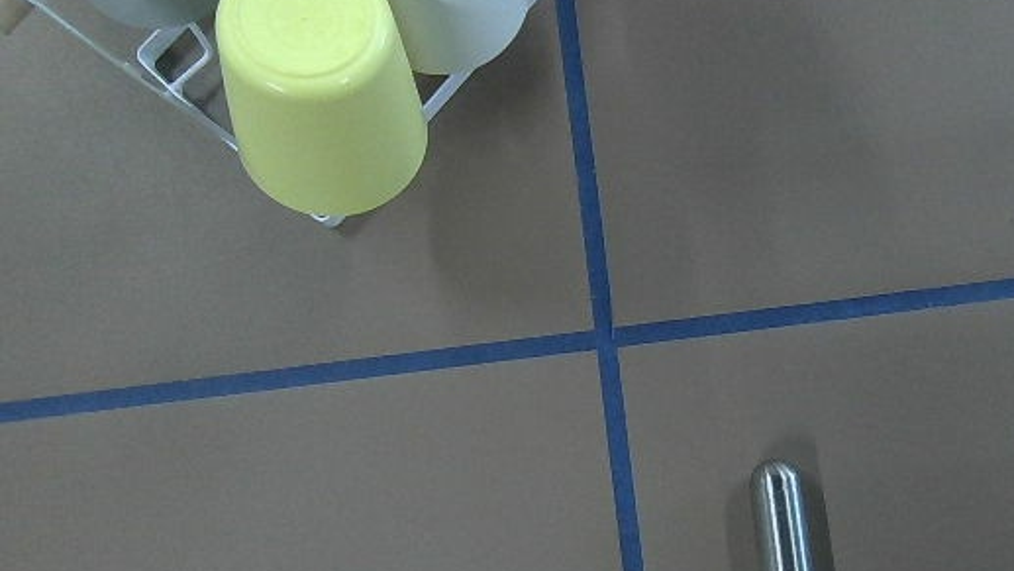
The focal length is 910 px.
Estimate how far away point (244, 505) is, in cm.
44.1
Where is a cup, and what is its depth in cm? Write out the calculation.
Pixel: (324, 106)
Endpoints: (228, 106), (407, 61)
Apparent size = √((407 − 228)² + (106 − 61)²) = 185 px
Real size ≈ 6.4 cm
Distance from the camera = focal length × real size ÷ apparent size = 910 × 6.4 ÷ 185 = 31.5 cm
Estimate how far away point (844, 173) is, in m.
0.451
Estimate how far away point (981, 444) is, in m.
0.436
